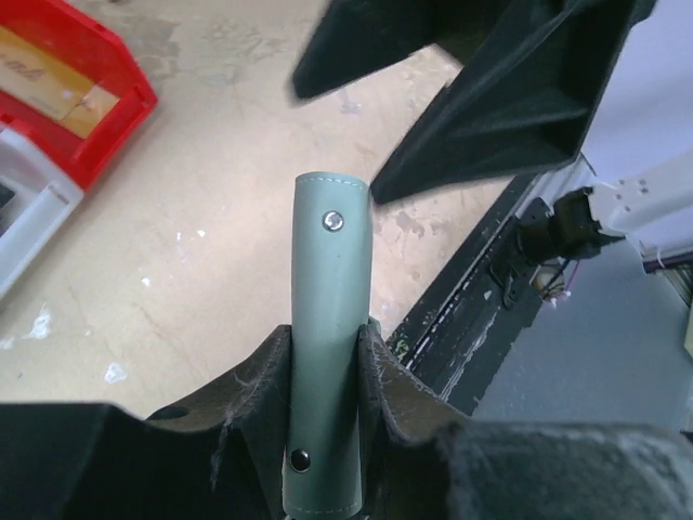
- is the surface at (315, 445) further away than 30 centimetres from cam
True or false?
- false
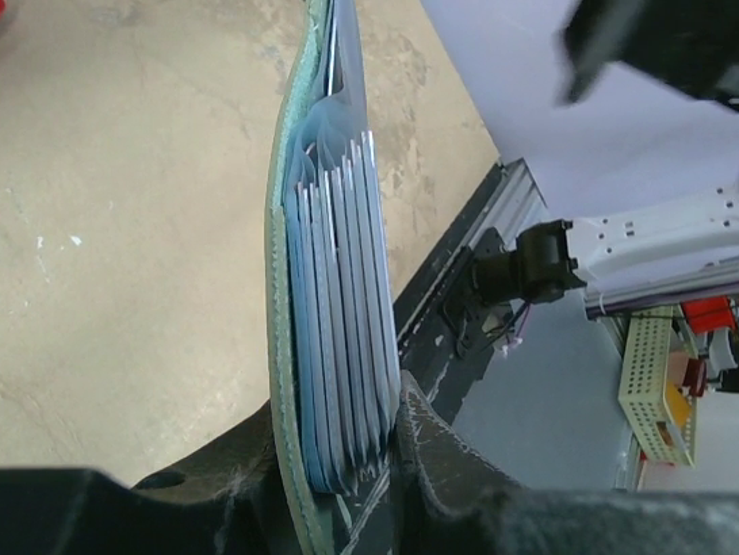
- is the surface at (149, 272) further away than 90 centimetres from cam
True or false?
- false
